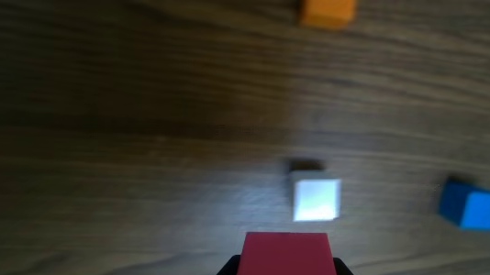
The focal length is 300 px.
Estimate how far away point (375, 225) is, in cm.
22.2
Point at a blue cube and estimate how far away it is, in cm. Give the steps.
Location: (471, 204)
Opposite edges: (463, 229), (476, 187)
Size in pixels = sqrt((476 - 463)**2 + (229 - 187)**2) = 44 px
True size ~ 3.0 cm
Depth = focal length * true size / size in pixels = 300 * 3.0 / 44 = 20.5 cm
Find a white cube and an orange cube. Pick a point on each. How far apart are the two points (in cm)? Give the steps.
White cube: at (317, 187), depth ~ 18.1 cm
Orange cube: at (327, 14), depth ~ 16.2 cm
Gap in the image plane ~ 9.7 cm
Depth gap = 18.1 - 16.2 = 1.9 cm
Straight-line distance = sqrt(gap in the image plane**2 + depth gap**2) = sqrt(9.7**2 + 1.9**2) = 9.9 cm
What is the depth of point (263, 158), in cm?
20.0
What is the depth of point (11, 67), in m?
0.17
